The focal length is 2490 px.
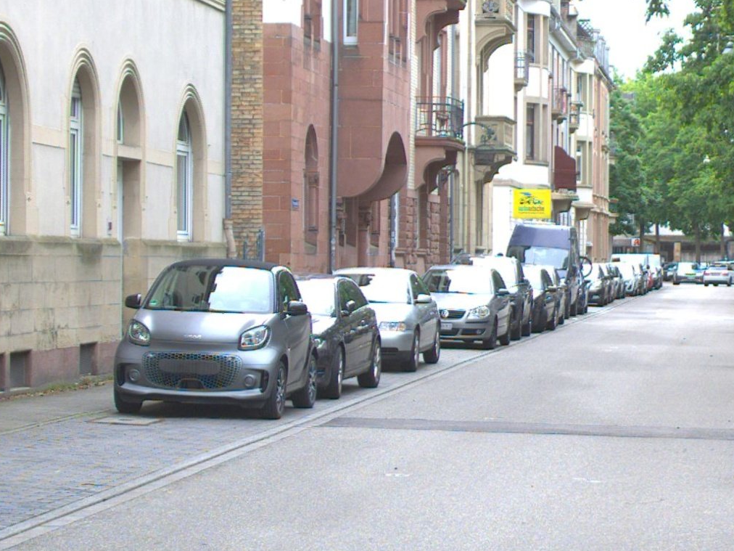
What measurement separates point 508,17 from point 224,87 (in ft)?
117

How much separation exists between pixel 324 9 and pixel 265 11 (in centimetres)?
120

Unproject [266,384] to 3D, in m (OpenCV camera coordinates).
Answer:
(-0.98, 1.05, 24.31)

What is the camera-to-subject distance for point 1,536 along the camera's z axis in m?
14.6

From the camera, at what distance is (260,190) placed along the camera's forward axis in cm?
4338

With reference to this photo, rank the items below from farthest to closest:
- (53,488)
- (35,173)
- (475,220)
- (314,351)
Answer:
(475,220) > (35,173) > (314,351) > (53,488)

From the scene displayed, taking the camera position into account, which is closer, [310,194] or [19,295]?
[19,295]

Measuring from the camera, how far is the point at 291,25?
43.3 meters

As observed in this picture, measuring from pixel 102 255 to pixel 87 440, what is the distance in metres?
7.77

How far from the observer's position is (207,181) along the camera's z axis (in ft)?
119

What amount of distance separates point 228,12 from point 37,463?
717 inches

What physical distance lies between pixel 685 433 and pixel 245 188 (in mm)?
14204

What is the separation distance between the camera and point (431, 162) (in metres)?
50.8

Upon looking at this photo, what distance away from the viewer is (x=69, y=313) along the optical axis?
90.9 feet

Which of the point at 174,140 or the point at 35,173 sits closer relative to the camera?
the point at 35,173

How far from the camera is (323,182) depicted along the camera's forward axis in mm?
44073

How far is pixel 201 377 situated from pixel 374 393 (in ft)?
17.9

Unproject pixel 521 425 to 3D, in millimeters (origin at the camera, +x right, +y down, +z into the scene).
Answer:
(1551, 1484, 24843)

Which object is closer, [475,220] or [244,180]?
[244,180]

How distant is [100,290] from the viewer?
29.0 meters

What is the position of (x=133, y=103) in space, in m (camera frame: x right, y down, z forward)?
(-2.87, -2.09, 30.72)

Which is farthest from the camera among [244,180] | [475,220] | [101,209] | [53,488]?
[475,220]

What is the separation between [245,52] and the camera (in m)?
37.4
